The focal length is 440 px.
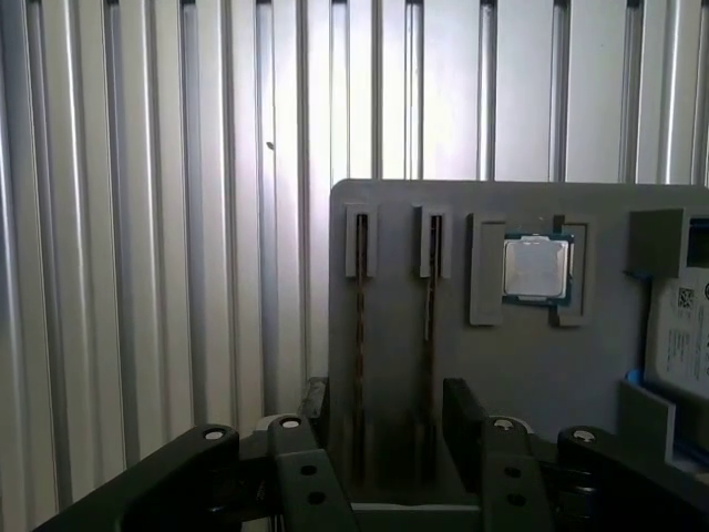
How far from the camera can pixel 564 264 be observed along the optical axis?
22.2cm

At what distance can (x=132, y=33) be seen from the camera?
228 millimetres

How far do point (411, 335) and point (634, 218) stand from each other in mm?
132

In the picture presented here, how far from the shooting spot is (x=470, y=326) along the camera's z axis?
23.5 centimetres

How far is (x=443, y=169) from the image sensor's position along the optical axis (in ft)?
0.77

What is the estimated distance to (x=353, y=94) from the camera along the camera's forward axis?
0.23 m

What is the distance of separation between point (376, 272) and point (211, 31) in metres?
0.15

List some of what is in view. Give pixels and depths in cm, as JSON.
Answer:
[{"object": "processor chip", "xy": [536, 270], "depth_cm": 22.5}, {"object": "ribbed metal table", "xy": [132, 222], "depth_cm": 23.7}, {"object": "ram", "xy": [360, 333], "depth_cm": 23.1}, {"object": "grey fixture", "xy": [500, 366], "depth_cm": 23.7}]

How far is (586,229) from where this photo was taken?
22.3cm

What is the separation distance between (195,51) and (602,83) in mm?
218

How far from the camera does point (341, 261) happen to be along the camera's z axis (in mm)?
231

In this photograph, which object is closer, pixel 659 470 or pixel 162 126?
pixel 659 470

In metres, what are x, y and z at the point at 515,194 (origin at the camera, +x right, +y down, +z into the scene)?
(0.084, -0.040, 0.230)

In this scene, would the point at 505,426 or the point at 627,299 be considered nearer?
the point at 505,426

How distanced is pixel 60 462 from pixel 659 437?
0.32 meters

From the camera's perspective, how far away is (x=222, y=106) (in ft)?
0.76

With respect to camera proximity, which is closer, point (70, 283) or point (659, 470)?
point (659, 470)

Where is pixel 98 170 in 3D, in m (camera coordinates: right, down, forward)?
(-0.139, -0.054, 0.234)
